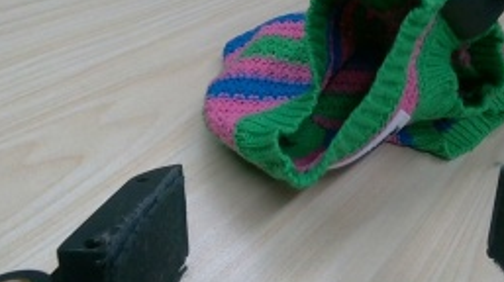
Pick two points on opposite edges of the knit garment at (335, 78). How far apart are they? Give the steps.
Physical span ≈ 13.8 cm
Endpoints: (204, 104), (502, 46)
Span in pixels = √((502 − 204)² + (104 − 46)²) = 304 px
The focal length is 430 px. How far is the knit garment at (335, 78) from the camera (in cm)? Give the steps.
Distance from the camera = focal length × physical span ÷ span in pixels = 430 × 13.8 ÷ 304 = 19.5 cm
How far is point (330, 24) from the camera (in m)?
0.186
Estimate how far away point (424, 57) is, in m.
0.168
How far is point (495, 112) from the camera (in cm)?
23.3
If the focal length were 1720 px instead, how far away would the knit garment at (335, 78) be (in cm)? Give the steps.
Distance from the camera = focal length × physical span ÷ span in pixels = 1720 × 13.8 ÷ 304 = 78.1 cm
